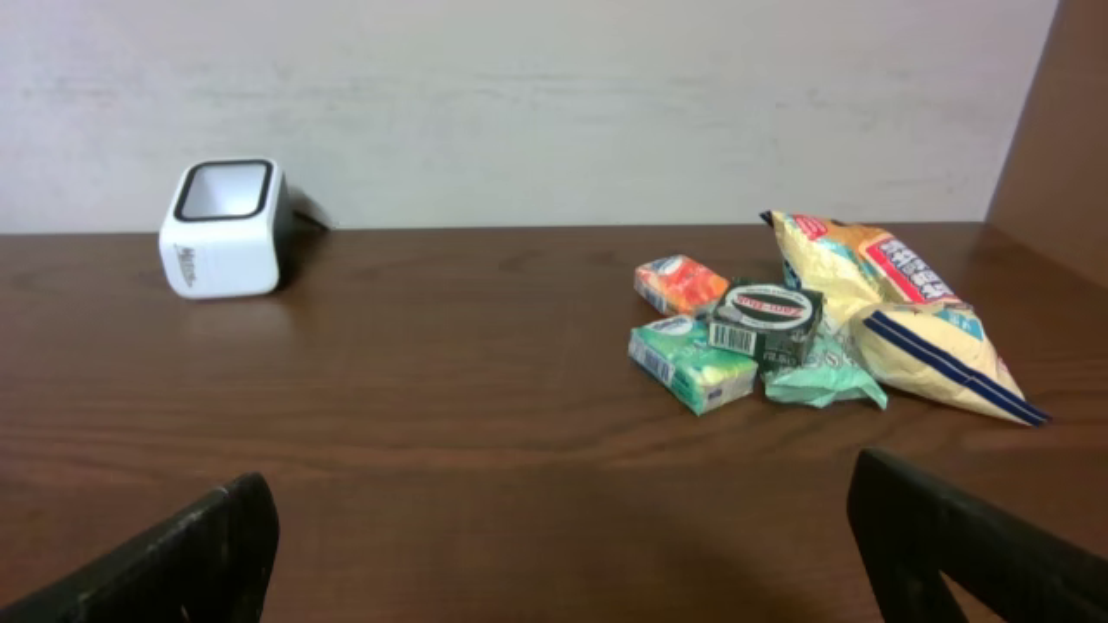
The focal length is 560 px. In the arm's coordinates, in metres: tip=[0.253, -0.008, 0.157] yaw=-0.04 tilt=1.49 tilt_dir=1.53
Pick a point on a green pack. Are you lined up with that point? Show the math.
Green pack: pixel (705, 372)
Spot straight below the gripper: below the image
Gap right in the image ≈ 0.099 m
Gap up in the image ≈ 0.227 m
Image right, in the arm's axes = (cos(yaw), sin(yaw)) = (cos(-0.04), sin(-0.04)) = (0.999, -0.040)
Image up, in the arm's axes = (-sin(yaw), cos(yaw)) = (0.040, 0.999)
Move = gap right × image right + gap up × image up = 0.099 × (0.999, -0.040) + 0.227 × (0.040, 0.999) = (0.108, 0.223) m
Target = tip + move = (0.253, -0.008) + (0.108, 0.223) = (0.361, 0.215) m
Length of the move = √(0.108² + 0.223²) = 0.248 m
Lined up (within 0.02 m)? 0.248 ≥ 0.02, so no
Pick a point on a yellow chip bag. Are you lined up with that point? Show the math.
Yellow chip bag: pixel (921, 343)
Spot straight below the gripper: below the image
Gap right in the image ≈ 0.226 m
Gap up in the image ≈ 0.223 m
Image right, in the arm's axes = (cos(yaw), sin(yaw)) = (cos(-0.04), sin(-0.04)) = (0.999, -0.040)
Image up, in the arm's axes = (-sin(yaw), cos(yaw)) = (0.040, 0.999)
Move = gap right × image right + gap up × image up = 0.226 × (0.999, -0.040) + 0.223 × (0.040, 0.999) = (0.235, 0.214) m
Target = tip + move = (0.253, -0.008) + (0.235, 0.214) = (0.488, 0.206) m
Length of the move = √(0.235² + 0.214²) = 0.318 m
Lined up (within 0.02 m)? 0.318 ≥ 0.02, so no
